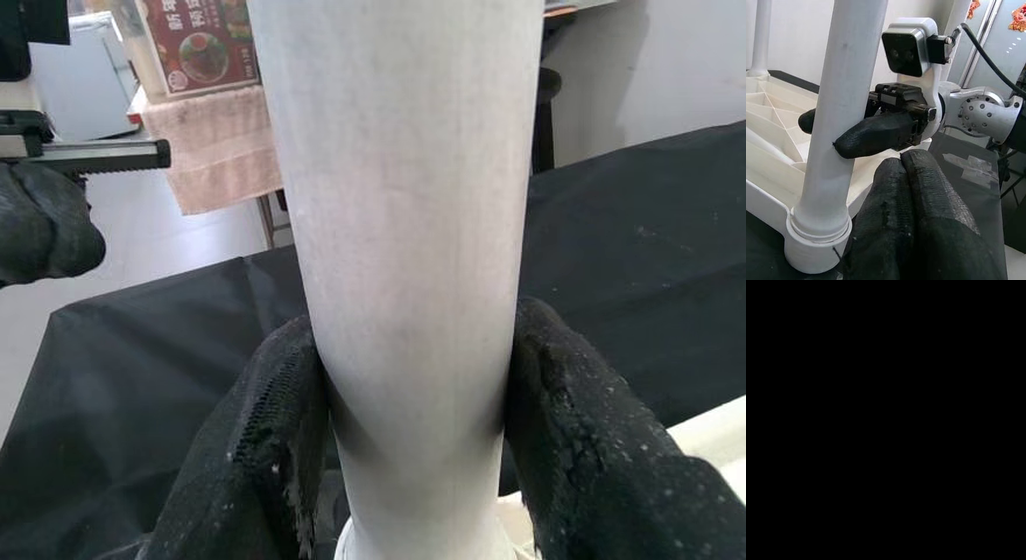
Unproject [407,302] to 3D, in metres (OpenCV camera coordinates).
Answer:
(0.004, 0.003, 0.062)

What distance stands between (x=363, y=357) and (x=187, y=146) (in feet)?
2.486

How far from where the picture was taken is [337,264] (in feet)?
0.207

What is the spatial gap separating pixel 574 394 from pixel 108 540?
200mm

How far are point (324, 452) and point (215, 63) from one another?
76.6cm

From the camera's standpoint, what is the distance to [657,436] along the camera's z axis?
5.8 cm

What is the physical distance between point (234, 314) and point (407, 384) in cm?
24.1

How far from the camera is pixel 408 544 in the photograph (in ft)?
0.292

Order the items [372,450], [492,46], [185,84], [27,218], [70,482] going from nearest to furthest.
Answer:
1. [492,46]
2. [372,450]
3. [27,218]
4. [70,482]
5. [185,84]

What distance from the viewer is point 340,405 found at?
3.09 inches

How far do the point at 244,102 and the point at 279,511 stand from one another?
0.777 metres

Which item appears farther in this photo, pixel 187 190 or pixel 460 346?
pixel 187 190

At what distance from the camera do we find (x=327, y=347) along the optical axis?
2.86 inches

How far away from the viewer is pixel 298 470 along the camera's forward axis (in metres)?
0.065

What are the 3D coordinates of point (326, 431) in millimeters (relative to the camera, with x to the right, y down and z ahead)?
(-8, 27, 82)

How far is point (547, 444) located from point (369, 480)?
0.033 metres

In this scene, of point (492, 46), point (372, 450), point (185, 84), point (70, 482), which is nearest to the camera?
point (492, 46)

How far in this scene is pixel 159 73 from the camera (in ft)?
2.296

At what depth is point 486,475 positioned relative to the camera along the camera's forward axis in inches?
3.34

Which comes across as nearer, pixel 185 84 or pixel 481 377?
pixel 481 377

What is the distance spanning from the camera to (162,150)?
19.6 centimetres

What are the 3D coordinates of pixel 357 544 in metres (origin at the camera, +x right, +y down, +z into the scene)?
(-0.003, 0.056, 0.099)

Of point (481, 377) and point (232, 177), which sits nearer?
point (481, 377)
